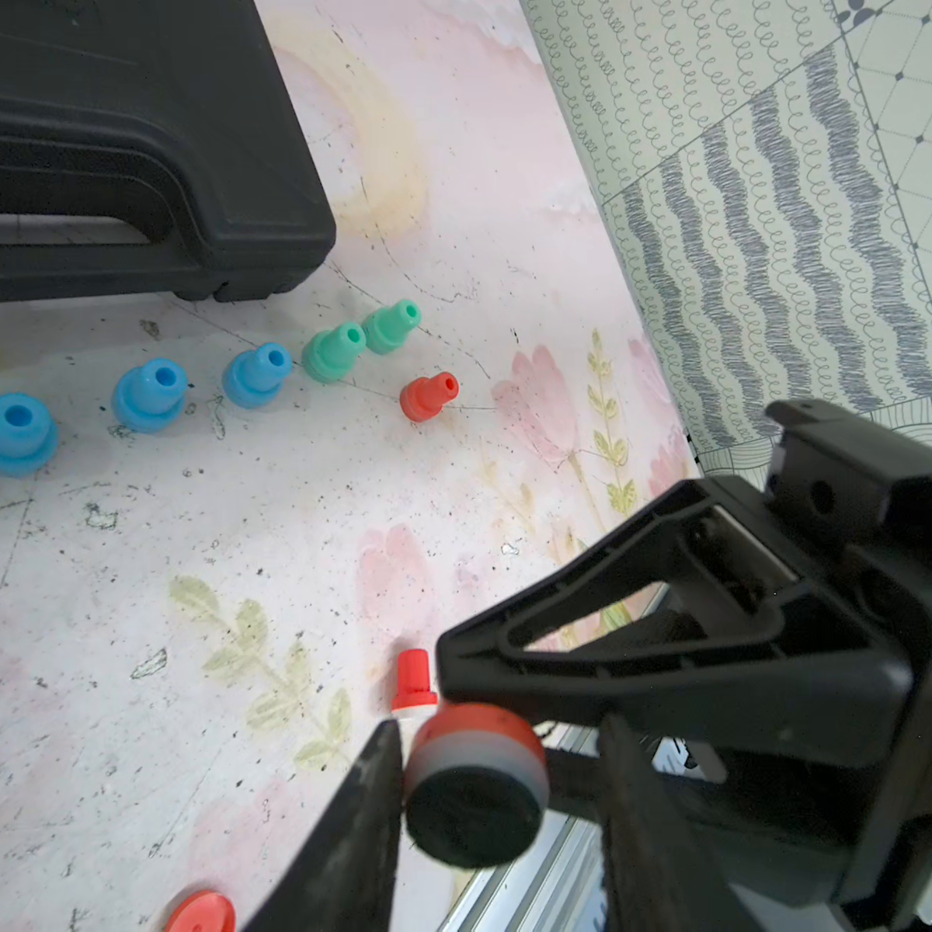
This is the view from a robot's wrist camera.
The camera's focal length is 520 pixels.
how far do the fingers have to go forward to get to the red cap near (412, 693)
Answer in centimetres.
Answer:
13.9 cm
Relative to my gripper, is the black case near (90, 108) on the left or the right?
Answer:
Left
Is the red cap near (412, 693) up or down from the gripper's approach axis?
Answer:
Down
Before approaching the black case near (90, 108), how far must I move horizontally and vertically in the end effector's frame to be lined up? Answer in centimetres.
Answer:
15.6 cm to the left, 10.8 cm up
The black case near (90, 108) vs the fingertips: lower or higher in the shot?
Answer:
Higher
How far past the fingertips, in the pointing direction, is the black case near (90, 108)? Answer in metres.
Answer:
0.170 m
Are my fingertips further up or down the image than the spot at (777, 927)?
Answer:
Up
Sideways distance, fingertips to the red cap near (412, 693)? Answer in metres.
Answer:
0.050 m to the left
